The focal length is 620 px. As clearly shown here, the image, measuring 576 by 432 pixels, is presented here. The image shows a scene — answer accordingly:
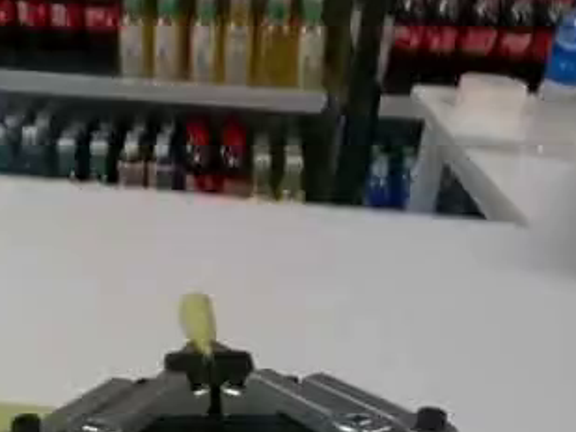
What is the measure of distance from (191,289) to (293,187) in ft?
3.055

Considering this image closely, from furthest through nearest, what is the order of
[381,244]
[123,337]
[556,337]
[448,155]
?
[448,155] > [381,244] > [556,337] > [123,337]

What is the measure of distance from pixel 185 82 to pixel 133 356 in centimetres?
98.1

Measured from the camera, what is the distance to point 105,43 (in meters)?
1.256

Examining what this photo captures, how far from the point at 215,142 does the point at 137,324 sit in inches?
39.71

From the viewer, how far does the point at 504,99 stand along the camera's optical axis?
101.5cm

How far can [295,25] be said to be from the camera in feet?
4.120

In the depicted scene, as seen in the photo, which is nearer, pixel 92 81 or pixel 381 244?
pixel 381 244

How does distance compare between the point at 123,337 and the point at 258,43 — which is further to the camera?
the point at 258,43

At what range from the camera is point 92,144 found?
133.1cm

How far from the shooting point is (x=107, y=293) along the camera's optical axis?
0.426m

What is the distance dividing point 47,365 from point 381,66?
3.153 ft

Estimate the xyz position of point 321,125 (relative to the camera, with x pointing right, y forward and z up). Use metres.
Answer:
(0.065, 1.326, 0.188)

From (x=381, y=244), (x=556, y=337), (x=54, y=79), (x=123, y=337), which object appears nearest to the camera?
(x=123, y=337)

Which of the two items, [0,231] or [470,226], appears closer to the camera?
[0,231]

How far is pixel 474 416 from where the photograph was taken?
14.30 inches

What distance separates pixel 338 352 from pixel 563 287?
22.1 cm

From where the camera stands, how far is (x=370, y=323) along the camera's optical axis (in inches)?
17.15

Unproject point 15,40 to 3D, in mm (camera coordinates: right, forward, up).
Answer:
(-572, 1236, 372)

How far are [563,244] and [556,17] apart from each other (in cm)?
84.7

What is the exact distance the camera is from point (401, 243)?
558mm

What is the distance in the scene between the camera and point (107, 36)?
124.5 centimetres

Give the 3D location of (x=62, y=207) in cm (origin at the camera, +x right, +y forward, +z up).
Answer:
(-20.7, 54.4, 0.8)
